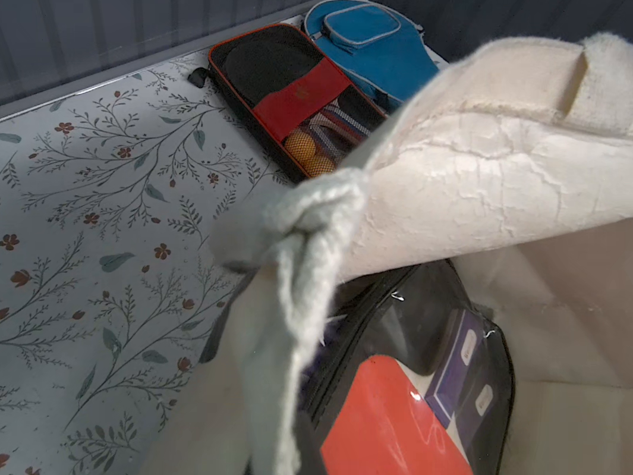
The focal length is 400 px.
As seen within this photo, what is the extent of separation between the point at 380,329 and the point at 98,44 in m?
0.483

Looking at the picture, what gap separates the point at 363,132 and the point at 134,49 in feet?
1.102

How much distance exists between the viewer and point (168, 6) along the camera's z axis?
0.515m

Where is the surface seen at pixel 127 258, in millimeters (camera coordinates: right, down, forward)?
(-190, 19, 389)

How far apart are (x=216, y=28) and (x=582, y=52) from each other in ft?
1.904

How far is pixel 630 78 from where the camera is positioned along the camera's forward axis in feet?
0.527

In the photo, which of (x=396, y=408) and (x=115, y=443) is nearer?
(x=396, y=408)

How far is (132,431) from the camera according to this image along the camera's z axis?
0.325 metres

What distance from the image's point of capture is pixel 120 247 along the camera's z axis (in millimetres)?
392

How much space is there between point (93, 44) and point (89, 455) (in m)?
0.437

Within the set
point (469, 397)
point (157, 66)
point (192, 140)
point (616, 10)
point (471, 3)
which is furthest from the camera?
point (471, 3)

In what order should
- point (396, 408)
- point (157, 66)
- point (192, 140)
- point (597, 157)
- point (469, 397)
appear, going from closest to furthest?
point (597, 157)
point (396, 408)
point (469, 397)
point (192, 140)
point (157, 66)

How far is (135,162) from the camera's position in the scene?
44.4 cm

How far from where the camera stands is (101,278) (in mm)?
373

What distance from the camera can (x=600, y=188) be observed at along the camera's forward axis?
188 millimetres

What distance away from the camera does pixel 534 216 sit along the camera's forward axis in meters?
0.190

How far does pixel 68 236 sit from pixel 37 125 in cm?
14.8

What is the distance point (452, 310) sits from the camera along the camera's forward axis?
1.076 feet

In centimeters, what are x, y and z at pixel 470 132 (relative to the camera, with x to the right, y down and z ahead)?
(5.8, -3.8, 15.6)

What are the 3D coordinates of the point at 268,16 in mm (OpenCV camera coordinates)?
(-83, -359, 663)

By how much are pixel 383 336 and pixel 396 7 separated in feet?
2.376

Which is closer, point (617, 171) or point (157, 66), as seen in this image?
point (617, 171)

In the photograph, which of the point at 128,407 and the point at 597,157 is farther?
the point at 128,407
